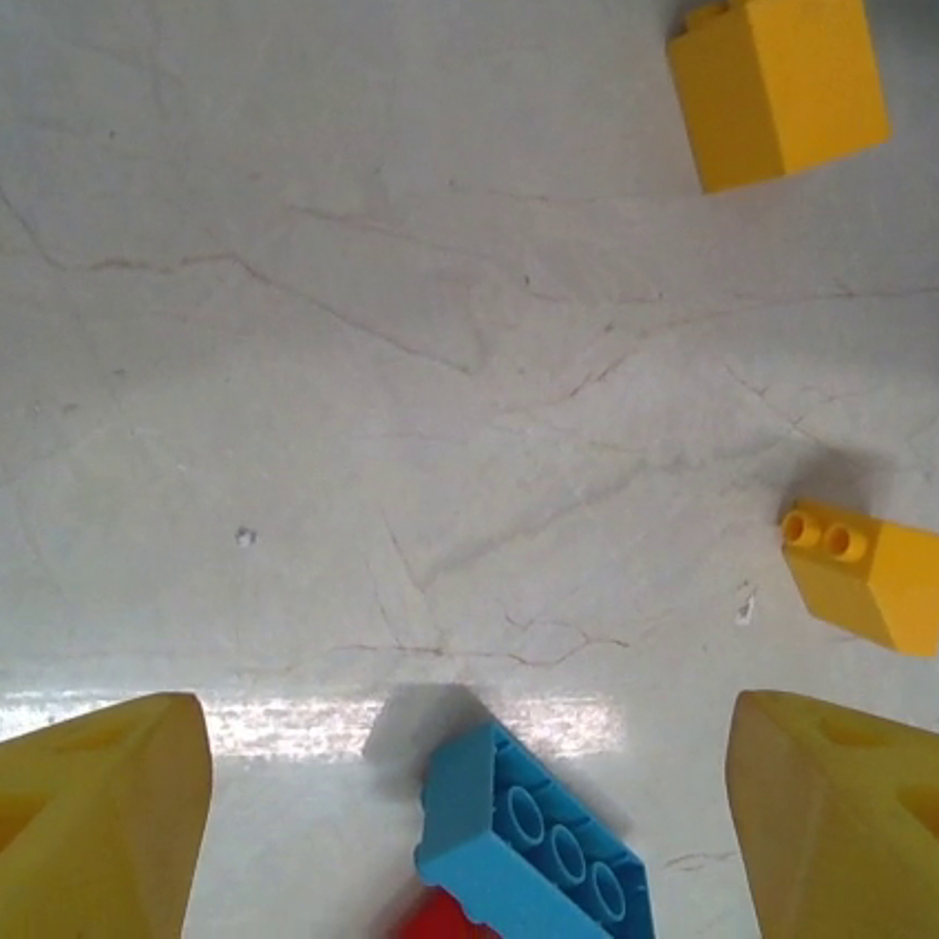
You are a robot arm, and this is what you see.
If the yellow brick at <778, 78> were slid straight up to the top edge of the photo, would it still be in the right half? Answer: yes
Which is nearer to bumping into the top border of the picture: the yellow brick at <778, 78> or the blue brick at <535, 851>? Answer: the yellow brick
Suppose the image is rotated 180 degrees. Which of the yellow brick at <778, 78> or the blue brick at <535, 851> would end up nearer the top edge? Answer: the blue brick
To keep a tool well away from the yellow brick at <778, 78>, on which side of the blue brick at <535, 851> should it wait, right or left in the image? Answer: left
